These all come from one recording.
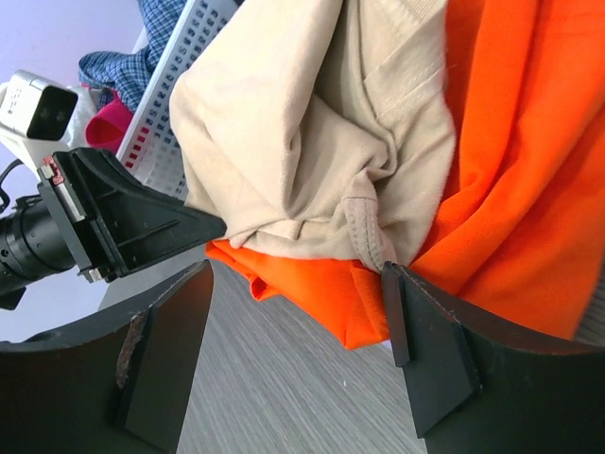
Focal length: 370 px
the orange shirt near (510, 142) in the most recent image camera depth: 0.135 metres
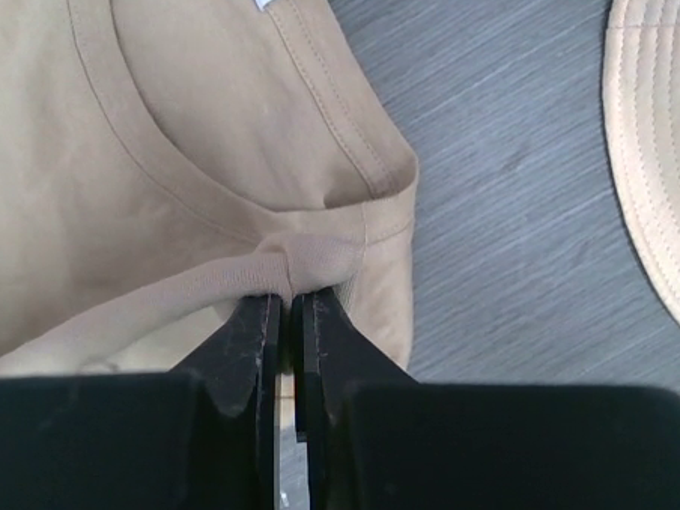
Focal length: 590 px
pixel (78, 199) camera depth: 0.243 metres
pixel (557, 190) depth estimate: 0.256 metres
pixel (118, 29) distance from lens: 0.231 metres
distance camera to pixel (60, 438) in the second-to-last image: 0.063 metres
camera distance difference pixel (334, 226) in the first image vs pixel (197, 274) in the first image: 0.039 metres
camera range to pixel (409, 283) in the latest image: 0.259 metres
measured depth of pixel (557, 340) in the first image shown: 0.069 metres
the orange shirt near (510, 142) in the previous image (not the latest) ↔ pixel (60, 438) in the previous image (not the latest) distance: 0.153 metres
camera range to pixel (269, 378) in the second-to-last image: 0.259 metres
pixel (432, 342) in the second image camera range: 0.269 metres
